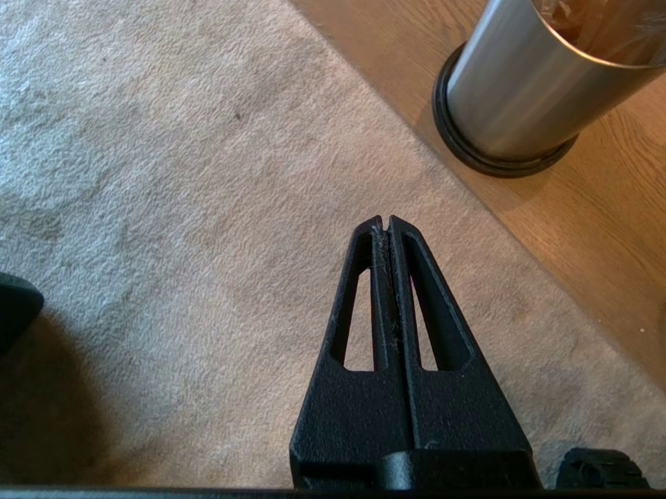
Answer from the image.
[request] Identify the one closer to the camera: the bin at <526, 84> or the grey rug at <146, 174>.
(A) the grey rug
(B) the bin
[reply] B
[request] How far is the spot at <435, 220> from where the picture was taken?
(A) 66.8 cm
(B) 129.2 cm
(C) 482.7 cm
(D) 249.7 cm
[reply] A
[request] Could you estimate how far the spot at <101, 287> is from the camera?
(A) 95.2 cm
(B) 66.9 cm
[reply] B
[request] i need the depth for the spot at <45, 275>
(A) 125.2 cm
(B) 232.4 cm
(C) 67.5 cm
(D) 36.4 cm
[reply] C
